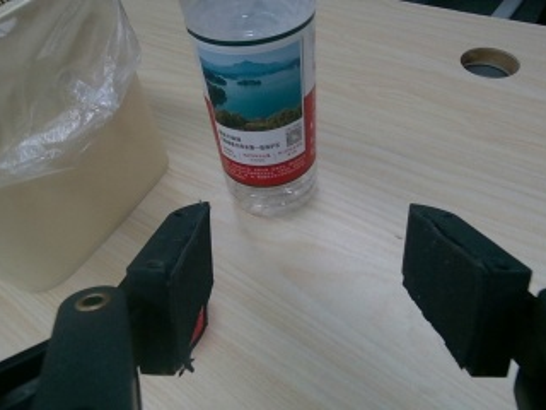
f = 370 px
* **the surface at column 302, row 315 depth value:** 0.211 m
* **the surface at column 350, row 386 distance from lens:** 0.186 m
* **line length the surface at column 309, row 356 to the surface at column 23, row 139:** 0.178 m
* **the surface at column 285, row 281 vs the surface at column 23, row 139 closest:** the surface at column 23, row 139
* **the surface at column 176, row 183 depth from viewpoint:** 0.282 m
